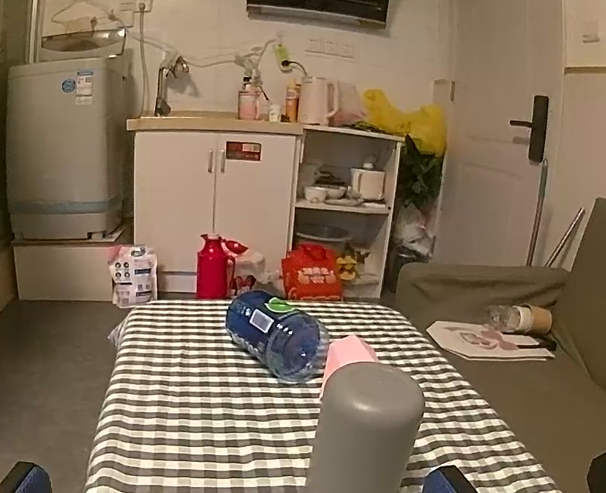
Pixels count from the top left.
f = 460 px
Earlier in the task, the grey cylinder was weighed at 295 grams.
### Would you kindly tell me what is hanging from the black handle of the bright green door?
The door is white rather than bright green, and nothing appears to be hanging from its black handle.

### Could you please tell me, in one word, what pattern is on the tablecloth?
Checkered

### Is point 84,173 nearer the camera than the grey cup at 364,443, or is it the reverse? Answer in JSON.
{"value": "grey cup at 364,443"}

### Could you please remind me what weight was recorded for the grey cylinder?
295 grams

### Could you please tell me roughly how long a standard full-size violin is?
A full-size violin is about 60 centimetres long.

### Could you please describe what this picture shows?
A small room with a cloth-covered table holding a clear bottle with a blue label, a pink item and a grey cylinder, with a sofa on the right and a washing machine, cabinets and a door behind.

